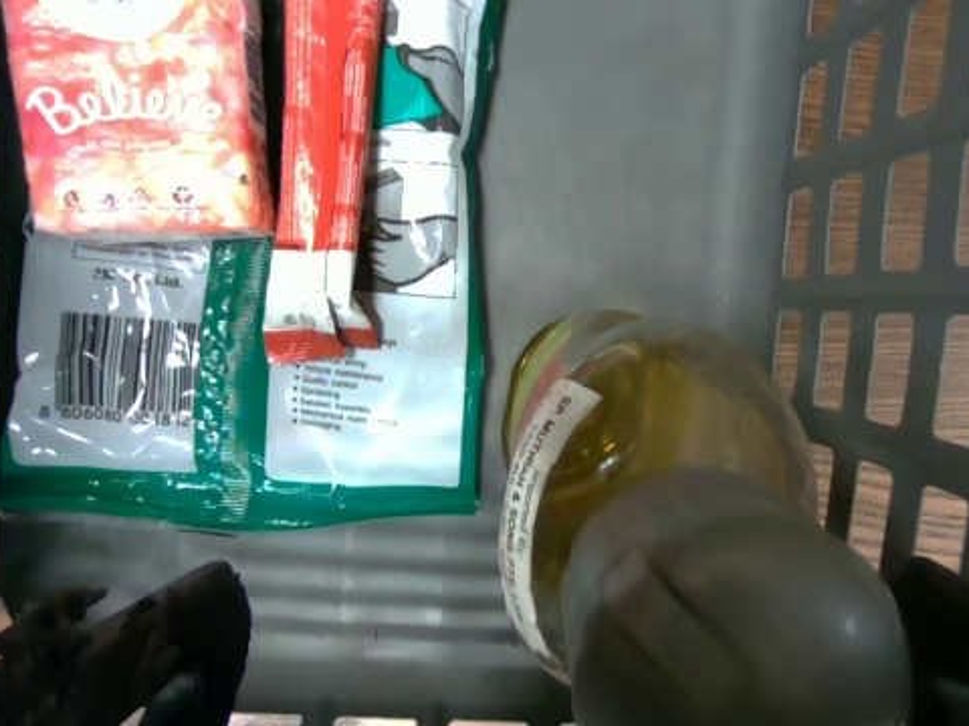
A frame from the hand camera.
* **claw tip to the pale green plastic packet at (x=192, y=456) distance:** 15.0 cm
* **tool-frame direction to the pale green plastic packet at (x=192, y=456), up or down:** down
